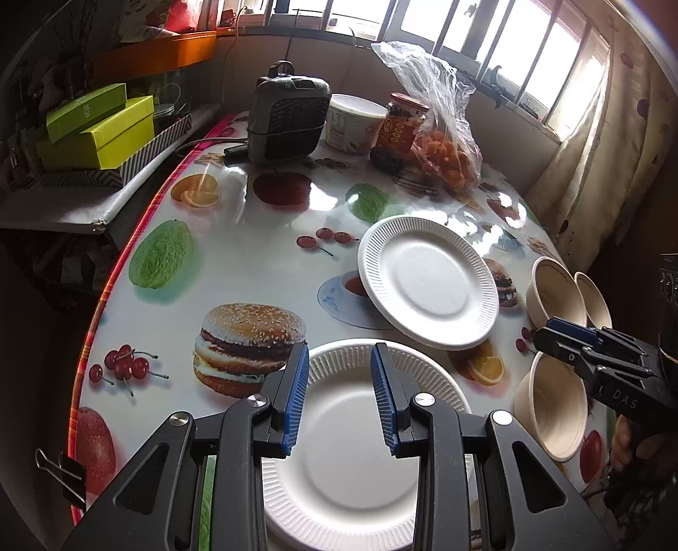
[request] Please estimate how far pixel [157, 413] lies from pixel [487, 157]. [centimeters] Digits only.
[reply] 88
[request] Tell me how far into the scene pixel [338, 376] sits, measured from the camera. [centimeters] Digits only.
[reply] 19
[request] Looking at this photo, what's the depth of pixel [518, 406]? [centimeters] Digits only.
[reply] 19
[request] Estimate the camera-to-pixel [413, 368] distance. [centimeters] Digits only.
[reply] 19
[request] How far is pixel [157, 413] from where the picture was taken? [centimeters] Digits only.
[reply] 15
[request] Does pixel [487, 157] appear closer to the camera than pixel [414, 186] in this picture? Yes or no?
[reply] No.
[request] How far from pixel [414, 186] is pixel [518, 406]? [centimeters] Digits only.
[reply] 36
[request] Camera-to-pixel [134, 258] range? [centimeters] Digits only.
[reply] 21
